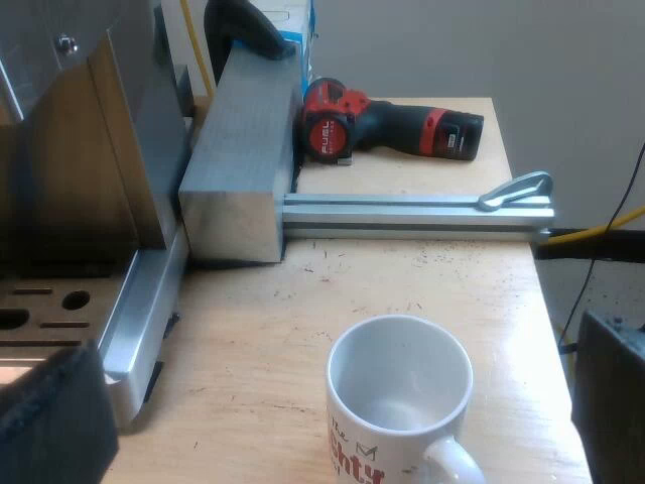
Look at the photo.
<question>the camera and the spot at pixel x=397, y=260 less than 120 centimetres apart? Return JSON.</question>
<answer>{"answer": true}</answer>
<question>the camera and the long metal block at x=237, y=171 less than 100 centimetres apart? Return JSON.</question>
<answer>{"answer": true}</answer>
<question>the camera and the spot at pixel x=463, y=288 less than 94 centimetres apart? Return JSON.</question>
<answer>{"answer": true}</answer>
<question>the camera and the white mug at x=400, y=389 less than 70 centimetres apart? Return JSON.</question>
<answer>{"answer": true}</answer>
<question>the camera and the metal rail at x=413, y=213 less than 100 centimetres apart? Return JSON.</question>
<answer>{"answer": true}</answer>
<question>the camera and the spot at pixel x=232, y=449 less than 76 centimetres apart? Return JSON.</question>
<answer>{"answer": true}</answer>
